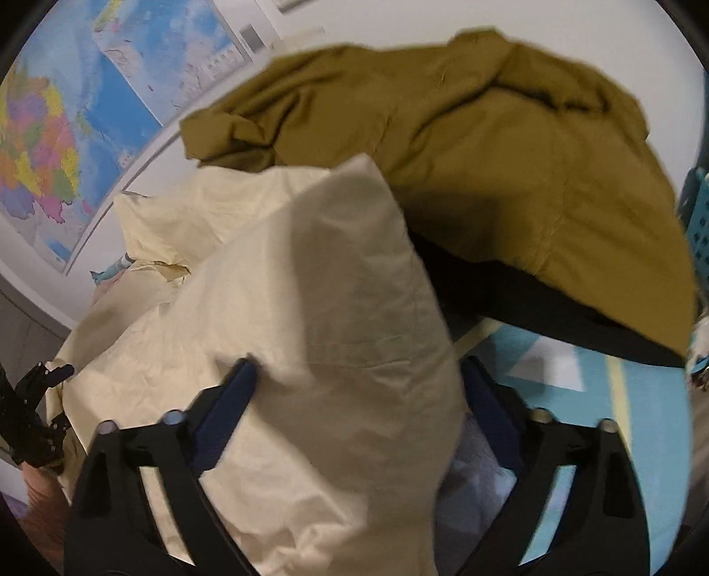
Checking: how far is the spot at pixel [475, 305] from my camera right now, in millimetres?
133 millimetres
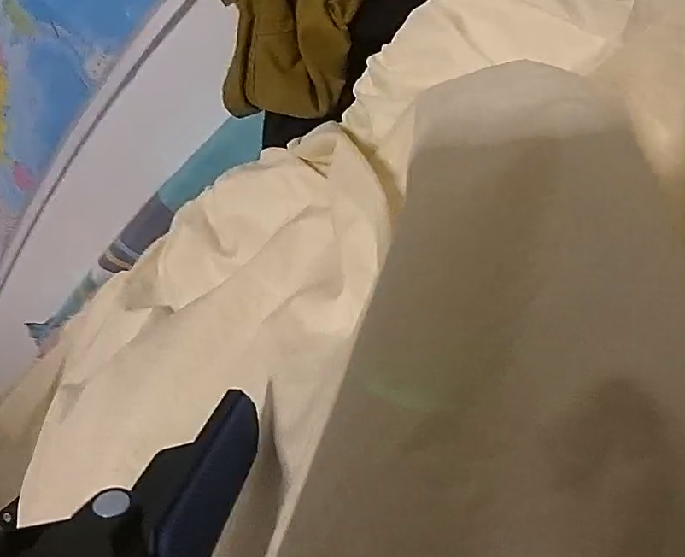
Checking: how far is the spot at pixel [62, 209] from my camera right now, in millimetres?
522 millimetres
